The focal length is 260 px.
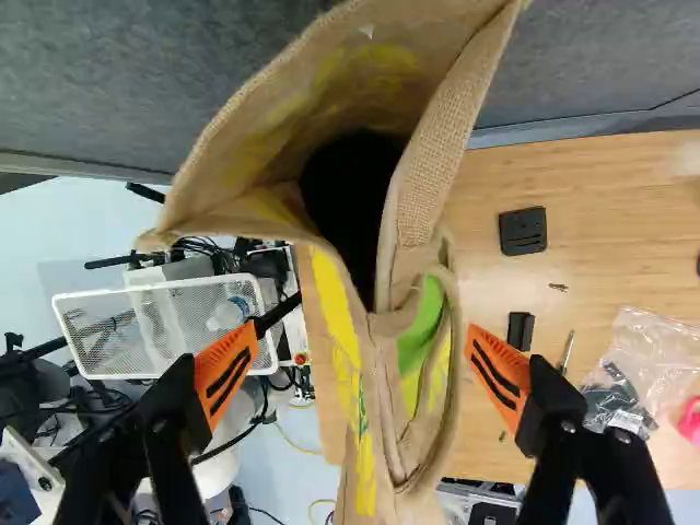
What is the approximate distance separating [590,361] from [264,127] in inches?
21.26

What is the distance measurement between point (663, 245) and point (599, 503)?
1.452 feet

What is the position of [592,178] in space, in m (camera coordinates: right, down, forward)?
(0.319, -0.131, 0.355)

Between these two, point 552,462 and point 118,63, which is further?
point 118,63

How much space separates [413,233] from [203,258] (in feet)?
2.553

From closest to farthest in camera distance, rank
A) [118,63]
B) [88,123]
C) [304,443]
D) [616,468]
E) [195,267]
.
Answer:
[616,468] < [118,63] < [88,123] < [195,267] < [304,443]

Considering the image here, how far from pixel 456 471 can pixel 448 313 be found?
355 mm

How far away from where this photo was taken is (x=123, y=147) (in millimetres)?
341

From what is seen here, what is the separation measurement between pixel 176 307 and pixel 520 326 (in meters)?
0.746

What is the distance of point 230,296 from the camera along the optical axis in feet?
2.019

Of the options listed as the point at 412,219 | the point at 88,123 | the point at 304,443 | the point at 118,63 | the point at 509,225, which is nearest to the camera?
the point at 412,219

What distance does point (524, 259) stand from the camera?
0.394 meters

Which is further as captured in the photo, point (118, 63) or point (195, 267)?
point (195, 267)

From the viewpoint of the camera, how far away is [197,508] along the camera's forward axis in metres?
0.081

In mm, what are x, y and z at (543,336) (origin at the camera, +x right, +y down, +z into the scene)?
(291, 97, 415)

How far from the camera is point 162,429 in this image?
0.338 feet

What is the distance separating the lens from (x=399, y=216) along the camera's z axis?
141 mm

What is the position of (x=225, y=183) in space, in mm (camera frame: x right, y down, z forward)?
(-79, -55, 157)

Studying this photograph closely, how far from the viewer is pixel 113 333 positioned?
647 mm

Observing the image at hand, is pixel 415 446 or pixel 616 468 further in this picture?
pixel 415 446

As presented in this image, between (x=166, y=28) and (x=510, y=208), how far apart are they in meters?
0.408

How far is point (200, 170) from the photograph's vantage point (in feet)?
0.392

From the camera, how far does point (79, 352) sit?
22.86 inches
